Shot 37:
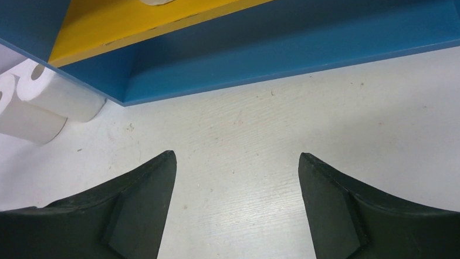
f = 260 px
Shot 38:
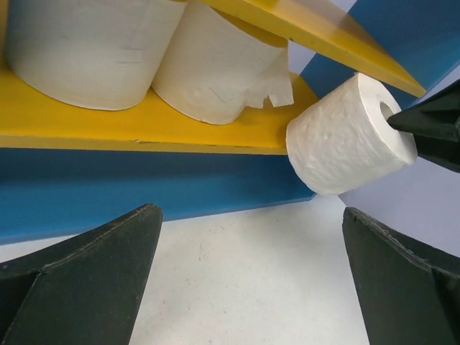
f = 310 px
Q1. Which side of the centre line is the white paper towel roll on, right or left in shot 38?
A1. right

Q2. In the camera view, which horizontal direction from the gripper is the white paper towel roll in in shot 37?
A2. left

